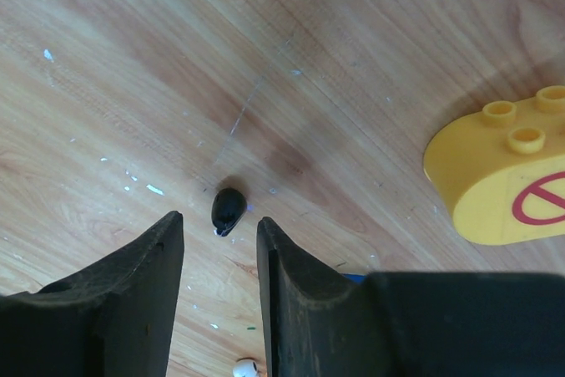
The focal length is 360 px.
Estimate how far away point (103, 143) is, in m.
0.152
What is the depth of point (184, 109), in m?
0.139
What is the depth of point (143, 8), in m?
0.116
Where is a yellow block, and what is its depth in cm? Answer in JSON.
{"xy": [517, 176], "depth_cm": 10.9}
